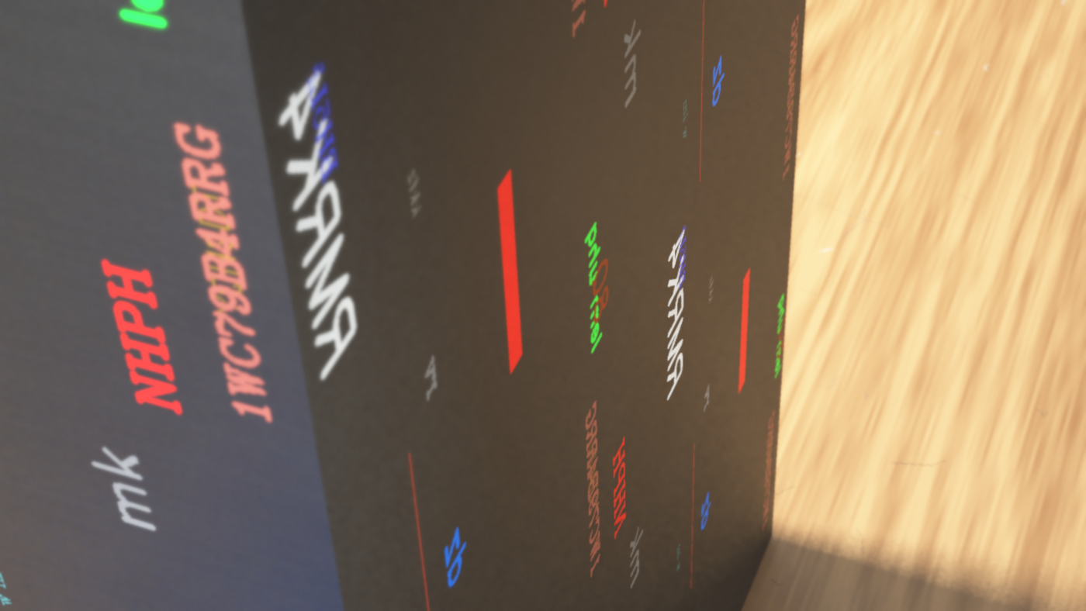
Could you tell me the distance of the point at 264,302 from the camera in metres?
0.190

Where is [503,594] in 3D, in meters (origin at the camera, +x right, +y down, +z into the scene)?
(-0.006, 0.040, 0.277)

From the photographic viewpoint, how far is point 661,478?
353 mm

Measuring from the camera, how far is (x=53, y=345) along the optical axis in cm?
20.8

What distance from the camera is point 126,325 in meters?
0.200

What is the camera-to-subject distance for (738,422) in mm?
408

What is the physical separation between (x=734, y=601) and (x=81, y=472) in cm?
25.5

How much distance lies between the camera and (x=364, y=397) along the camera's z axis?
0.211 m

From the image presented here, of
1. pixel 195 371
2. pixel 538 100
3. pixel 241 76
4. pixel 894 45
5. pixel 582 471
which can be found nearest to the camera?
pixel 241 76

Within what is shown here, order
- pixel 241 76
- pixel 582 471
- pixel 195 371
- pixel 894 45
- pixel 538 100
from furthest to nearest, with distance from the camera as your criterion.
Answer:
1. pixel 894 45
2. pixel 582 471
3. pixel 538 100
4. pixel 195 371
5. pixel 241 76

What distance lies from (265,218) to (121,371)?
34mm

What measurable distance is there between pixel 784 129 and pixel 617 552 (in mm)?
96

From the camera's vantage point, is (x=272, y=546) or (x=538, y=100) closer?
(x=272, y=546)

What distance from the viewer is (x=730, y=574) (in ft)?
1.442

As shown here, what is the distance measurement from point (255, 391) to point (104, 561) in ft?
0.150

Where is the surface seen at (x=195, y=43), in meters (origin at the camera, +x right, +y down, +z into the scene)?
(-0.030, -0.023, 0.170)

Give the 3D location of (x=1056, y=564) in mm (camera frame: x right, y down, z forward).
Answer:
(122, 62, 471)

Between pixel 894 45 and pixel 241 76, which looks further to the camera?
pixel 894 45

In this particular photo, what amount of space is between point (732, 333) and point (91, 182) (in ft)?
0.689

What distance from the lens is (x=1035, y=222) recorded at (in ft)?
1.841

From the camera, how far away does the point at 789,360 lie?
0.525 meters

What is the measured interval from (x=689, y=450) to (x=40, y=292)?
0.187 meters

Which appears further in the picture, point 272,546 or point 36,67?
point 272,546
